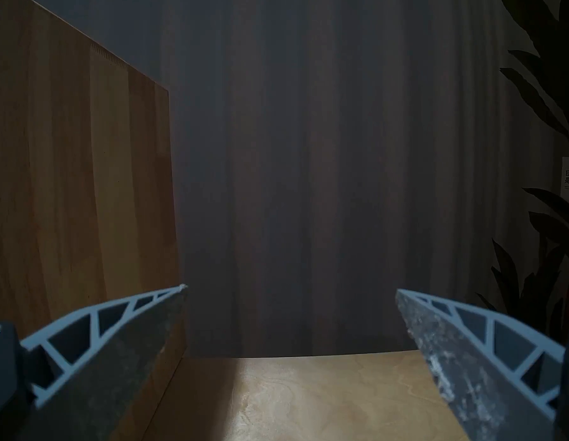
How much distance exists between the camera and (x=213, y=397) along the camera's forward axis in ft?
1.231

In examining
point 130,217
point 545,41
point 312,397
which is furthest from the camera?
point 545,41

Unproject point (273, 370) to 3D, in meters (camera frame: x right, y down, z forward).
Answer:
(-0.016, 0.211, 0.427)

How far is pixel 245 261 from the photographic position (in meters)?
0.981

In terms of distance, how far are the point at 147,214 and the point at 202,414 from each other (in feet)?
0.795

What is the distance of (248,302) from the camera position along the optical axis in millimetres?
999

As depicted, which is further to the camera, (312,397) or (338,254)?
(338,254)

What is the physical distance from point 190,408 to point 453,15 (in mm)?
1219

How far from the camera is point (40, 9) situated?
0.525ft

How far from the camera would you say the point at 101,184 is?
25.6 cm

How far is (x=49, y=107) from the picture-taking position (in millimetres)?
185

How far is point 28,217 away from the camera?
169 millimetres

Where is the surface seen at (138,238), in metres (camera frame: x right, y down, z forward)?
(-0.158, 0.021, 0.330)

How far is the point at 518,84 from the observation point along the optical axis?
2.539ft

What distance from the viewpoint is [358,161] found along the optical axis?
927mm

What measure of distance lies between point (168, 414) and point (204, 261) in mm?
658

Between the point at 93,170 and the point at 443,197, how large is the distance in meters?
0.960

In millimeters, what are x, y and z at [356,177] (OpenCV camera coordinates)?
(220, -131, 934)

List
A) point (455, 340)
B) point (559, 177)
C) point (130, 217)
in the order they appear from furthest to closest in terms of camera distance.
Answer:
point (559, 177) → point (130, 217) → point (455, 340)

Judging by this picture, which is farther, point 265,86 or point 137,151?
point 265,86

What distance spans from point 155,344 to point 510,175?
117.2cm

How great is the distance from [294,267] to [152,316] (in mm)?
904

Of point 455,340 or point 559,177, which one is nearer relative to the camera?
point 455,340
